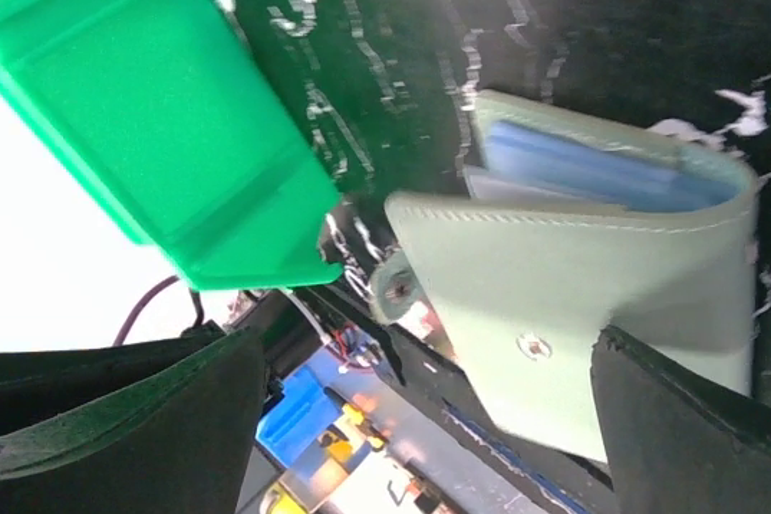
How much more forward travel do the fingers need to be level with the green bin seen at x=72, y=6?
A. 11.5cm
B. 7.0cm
A.
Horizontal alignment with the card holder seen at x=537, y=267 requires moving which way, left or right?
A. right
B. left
A.
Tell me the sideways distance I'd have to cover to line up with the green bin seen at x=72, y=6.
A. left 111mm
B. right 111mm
A.
